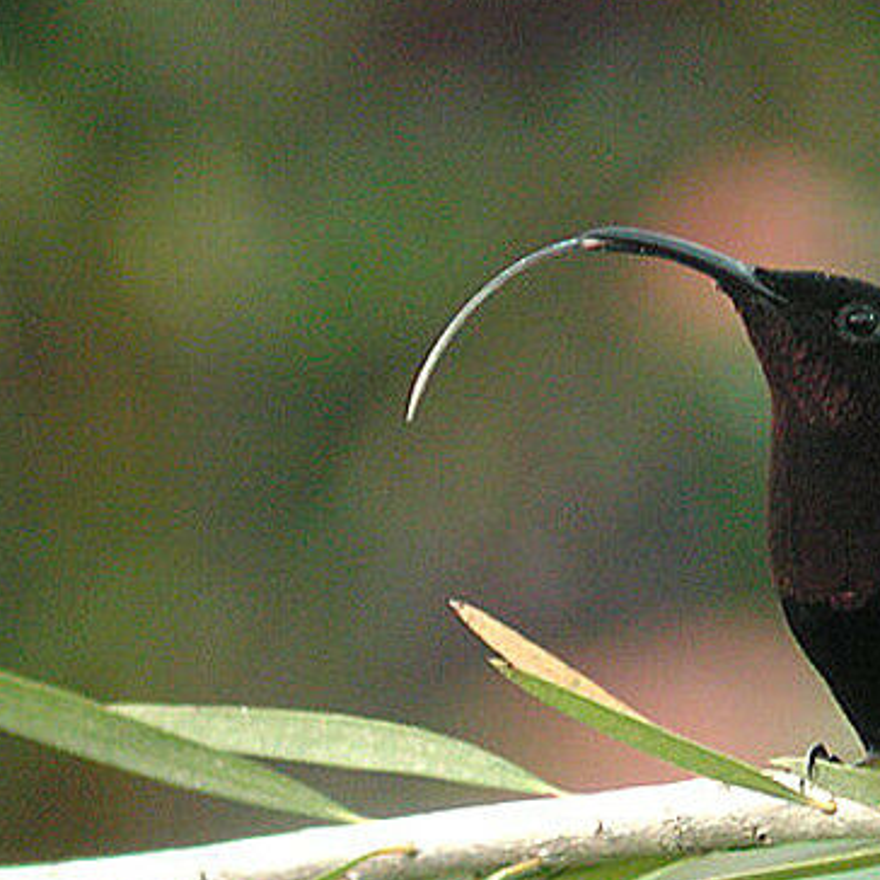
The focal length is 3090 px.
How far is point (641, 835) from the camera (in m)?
0.273
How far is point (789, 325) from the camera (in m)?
0.362
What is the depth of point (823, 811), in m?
0.277
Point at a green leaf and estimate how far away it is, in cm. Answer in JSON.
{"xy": [334, 740], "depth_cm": 27.6}
